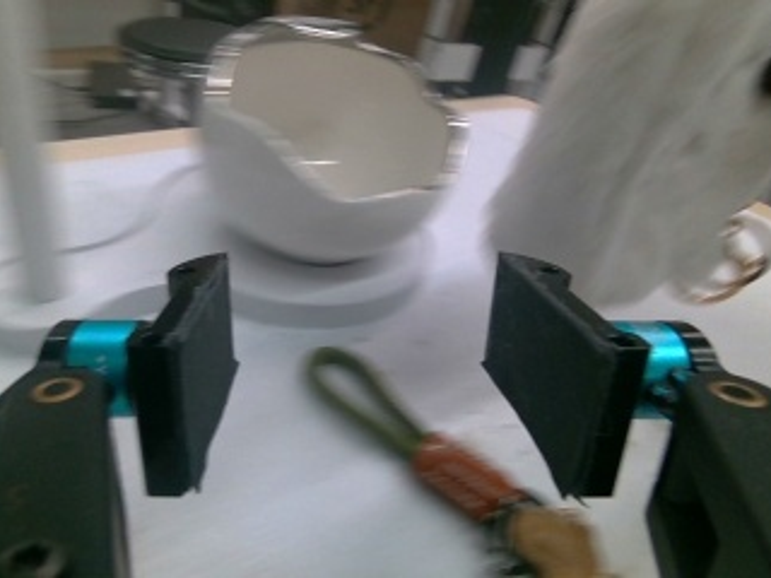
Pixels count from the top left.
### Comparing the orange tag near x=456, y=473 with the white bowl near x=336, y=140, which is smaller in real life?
the orange tag

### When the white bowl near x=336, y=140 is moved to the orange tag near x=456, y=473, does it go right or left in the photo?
right

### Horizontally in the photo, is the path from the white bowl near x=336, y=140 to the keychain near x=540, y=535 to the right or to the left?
right

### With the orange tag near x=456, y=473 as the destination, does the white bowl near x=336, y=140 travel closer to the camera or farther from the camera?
closer

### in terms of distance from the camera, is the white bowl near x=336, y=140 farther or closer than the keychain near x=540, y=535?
farther

